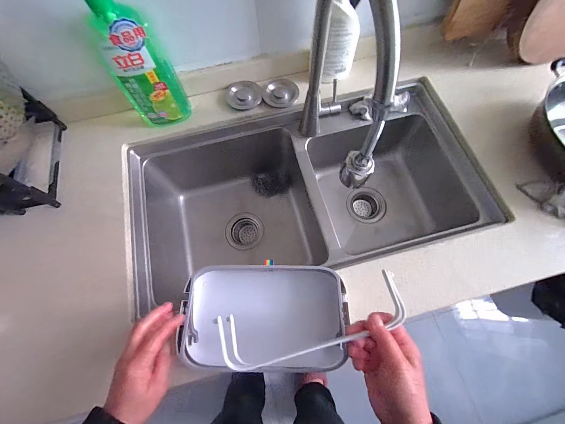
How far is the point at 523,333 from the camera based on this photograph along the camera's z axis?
105.7 centimetres

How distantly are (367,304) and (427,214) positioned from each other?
0.377 meters

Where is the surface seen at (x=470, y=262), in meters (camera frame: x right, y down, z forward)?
(0.333, 0.089, 0.450)

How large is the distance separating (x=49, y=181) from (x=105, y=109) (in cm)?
20.8

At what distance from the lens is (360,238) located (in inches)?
26.92

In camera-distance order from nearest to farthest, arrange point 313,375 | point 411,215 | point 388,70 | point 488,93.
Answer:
point 388,70 < point 488,93 < point 411,215 < point 313,375

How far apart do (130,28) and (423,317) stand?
4.478 ft

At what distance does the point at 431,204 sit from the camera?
665 millimetres

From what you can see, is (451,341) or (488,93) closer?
(488,93)

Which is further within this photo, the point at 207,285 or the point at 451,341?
the point at 451,341

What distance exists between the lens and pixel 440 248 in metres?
0.456

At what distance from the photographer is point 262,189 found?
29.26 inches

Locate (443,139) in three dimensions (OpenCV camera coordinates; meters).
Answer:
(0.367, -0.167, 0.581)

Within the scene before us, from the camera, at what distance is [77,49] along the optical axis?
51.0cm

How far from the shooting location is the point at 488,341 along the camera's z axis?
1.180m

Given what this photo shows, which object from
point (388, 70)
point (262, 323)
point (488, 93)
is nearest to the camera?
point (388, 70)

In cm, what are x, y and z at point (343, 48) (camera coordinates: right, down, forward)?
(12.6, -33.7, 52.3)

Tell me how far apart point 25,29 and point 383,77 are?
61.3cm

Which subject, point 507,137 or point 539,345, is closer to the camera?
point 507,137

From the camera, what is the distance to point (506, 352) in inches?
43.64

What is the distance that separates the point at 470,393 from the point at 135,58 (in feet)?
4.942

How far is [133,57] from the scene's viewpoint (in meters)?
0.421

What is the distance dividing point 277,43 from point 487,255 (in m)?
0.586
